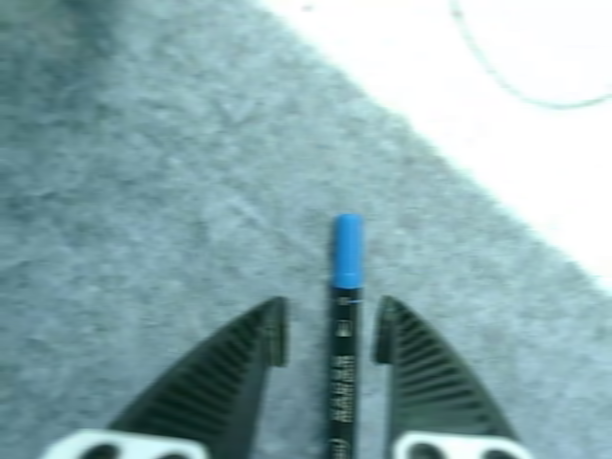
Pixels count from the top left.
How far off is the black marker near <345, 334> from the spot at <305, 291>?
2.1 cm
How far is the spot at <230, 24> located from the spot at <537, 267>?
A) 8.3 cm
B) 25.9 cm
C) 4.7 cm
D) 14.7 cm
D)
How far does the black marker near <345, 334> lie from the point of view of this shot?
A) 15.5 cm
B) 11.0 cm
A)
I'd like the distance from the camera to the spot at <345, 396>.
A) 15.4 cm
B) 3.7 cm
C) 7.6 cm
A)
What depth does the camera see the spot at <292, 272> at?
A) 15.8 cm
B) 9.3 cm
A)
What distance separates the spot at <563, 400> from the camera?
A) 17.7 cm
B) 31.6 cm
A)
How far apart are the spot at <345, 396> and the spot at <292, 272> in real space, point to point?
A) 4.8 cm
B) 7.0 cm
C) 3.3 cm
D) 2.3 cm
A)
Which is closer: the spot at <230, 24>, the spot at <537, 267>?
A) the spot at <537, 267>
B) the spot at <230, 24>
B)
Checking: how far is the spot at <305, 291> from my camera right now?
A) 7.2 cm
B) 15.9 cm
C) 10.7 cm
B)
